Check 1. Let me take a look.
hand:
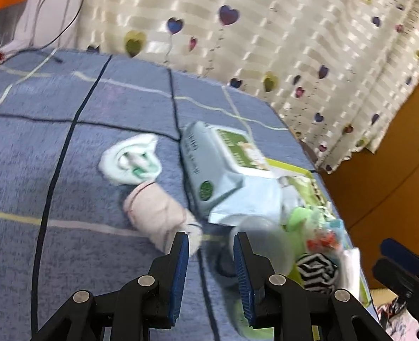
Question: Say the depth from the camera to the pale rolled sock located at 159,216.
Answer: 7.3 inches

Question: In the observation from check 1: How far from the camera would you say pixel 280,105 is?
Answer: 31.0 inches

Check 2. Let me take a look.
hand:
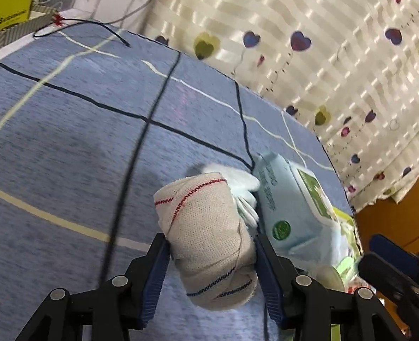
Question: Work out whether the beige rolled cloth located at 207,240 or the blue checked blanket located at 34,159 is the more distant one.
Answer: the blue checked blanket

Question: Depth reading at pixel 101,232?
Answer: 6.2 inches

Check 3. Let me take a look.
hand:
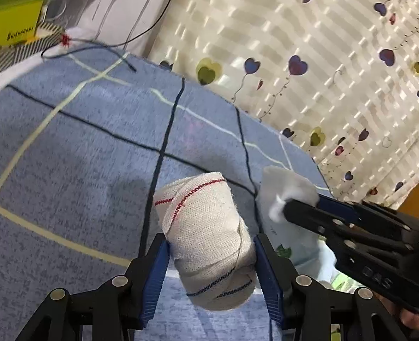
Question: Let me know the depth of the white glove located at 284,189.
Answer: 6.6 inches

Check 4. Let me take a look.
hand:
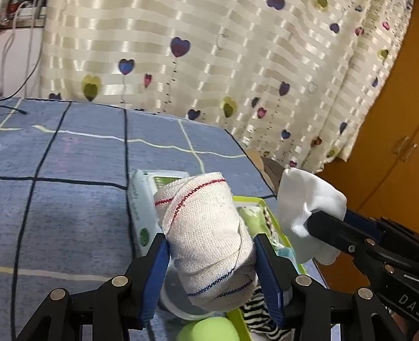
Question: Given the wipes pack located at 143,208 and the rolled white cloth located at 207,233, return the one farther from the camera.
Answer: the wipes pack

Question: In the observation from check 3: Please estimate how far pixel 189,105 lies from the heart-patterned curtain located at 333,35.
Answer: 19.5 inches

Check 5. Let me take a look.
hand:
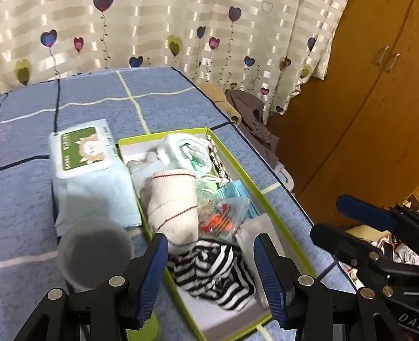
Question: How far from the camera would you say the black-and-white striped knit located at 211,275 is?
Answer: 7.1 inches

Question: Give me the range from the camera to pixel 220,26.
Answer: 26.3 inches

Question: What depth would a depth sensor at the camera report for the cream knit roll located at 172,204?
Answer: 7.6 inches

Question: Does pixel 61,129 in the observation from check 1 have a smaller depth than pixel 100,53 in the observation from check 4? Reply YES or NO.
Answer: YES

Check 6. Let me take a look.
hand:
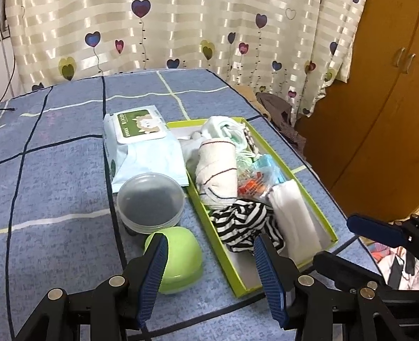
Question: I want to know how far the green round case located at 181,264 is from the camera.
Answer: 6.6 inches

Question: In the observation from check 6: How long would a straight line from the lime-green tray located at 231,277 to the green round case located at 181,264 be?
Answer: 2.8 inches

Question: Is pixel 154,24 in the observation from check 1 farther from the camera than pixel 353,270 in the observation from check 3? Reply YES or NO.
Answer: YES

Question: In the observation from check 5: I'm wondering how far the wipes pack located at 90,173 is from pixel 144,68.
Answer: 18.6 inches

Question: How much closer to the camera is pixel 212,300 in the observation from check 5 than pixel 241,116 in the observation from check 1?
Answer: 13.5 inches

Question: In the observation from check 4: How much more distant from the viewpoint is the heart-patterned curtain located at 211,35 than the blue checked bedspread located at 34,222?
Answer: 13.2 inches

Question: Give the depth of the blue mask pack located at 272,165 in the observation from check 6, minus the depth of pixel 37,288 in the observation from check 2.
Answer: 7.2 inches

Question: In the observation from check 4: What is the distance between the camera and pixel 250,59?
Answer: 25.8 inches

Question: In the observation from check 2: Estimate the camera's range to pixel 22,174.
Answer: 5.5 inches

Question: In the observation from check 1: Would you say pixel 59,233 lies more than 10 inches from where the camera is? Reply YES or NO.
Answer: NO

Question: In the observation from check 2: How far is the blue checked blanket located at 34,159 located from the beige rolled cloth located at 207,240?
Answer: 7.0 inches

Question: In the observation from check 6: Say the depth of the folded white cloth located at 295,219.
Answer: 9.6 inches

